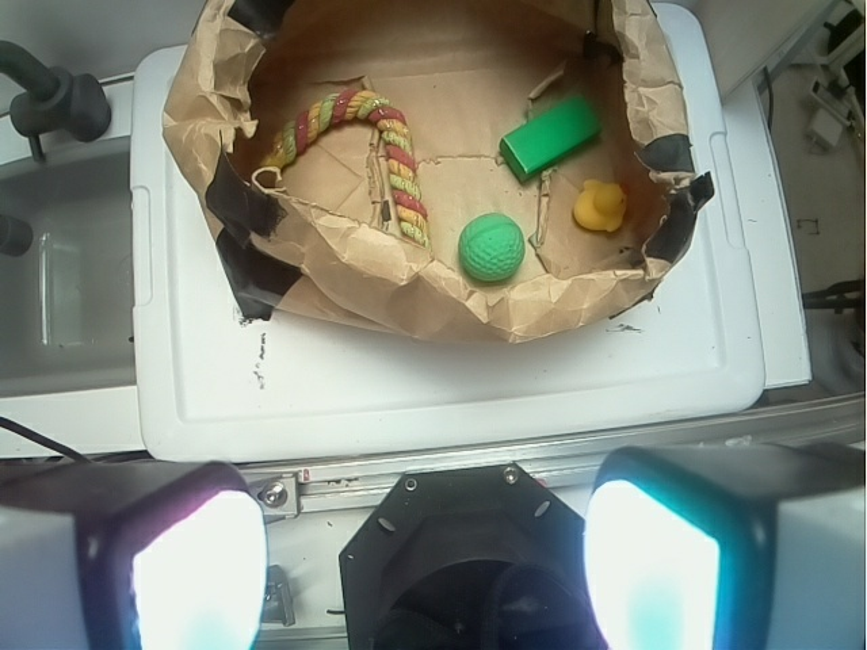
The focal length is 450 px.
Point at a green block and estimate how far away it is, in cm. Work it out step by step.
Pixel: (549, 136)
Edges: (507, 163), (593, 112)
Span in the image = sqrt((593 - 507)^2 + (163 - 112)^2) = 100 px
Actual span ≈ 6.7 cm
Distance from the camera = focal length * actual span / span in the image = 450 * 6.7 / 100 = 30.1 cm
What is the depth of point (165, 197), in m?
0.309
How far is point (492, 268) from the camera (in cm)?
26.7
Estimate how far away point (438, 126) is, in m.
0.299
